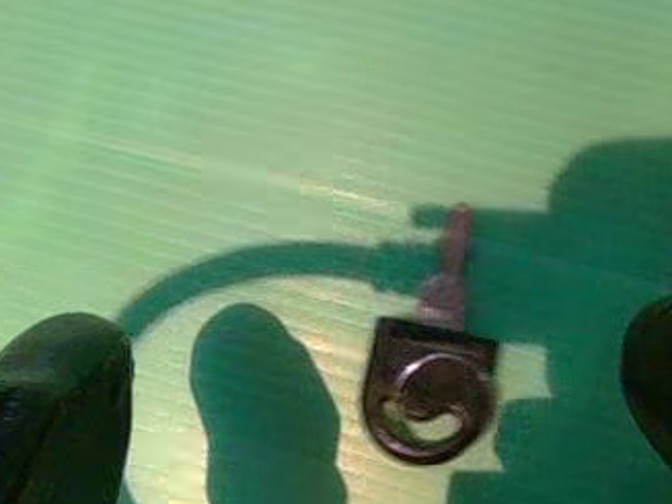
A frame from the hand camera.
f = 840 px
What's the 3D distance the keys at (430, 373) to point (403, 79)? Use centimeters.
4.9

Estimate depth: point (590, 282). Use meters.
0.126

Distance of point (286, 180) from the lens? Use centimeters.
13.7

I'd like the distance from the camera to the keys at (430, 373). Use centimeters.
12.3

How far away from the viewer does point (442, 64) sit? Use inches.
5.4

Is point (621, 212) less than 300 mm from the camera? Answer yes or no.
yes

